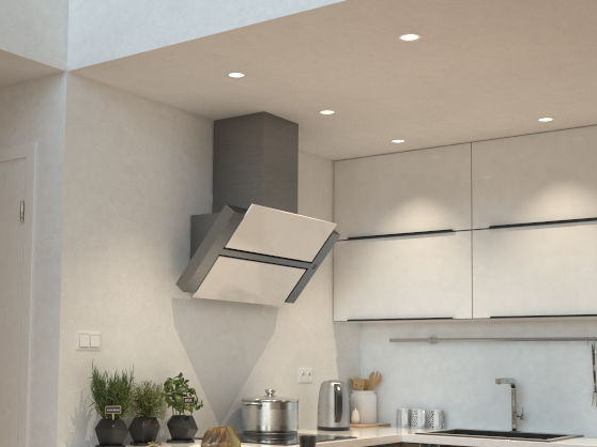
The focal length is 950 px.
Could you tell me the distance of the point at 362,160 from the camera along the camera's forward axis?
554 cm

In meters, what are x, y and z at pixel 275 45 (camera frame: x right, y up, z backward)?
(-0.09, 0.67, -3.63)

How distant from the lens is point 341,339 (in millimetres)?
5573

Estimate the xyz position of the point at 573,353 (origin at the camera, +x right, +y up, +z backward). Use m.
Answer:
(1.45, -0.69, -5.02)

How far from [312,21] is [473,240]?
2.07 metres

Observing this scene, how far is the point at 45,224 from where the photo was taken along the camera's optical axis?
3908 mm

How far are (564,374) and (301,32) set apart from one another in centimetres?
256

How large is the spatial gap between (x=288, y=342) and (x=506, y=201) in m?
1.37

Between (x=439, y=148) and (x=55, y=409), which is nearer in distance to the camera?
(x=55, y=409)

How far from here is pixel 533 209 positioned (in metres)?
4.92

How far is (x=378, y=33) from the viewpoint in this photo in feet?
11.5

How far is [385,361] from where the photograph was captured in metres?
5.64

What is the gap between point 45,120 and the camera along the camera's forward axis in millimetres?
3983

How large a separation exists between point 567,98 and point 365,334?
79.3 inches

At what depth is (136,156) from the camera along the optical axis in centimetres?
424

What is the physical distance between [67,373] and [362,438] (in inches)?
59.1

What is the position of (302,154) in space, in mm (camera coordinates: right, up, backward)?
(19, 384, -5369)

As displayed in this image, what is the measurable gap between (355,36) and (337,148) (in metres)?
1.79

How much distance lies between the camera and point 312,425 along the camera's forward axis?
525 centimetres

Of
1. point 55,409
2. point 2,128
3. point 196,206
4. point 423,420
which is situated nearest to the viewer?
point 55,409

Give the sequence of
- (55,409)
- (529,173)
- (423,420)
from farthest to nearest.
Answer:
(423,420) > (529,173) > (55,409)

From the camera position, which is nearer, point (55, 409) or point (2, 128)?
point (55, 409)

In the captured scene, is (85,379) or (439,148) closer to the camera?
(85,379)
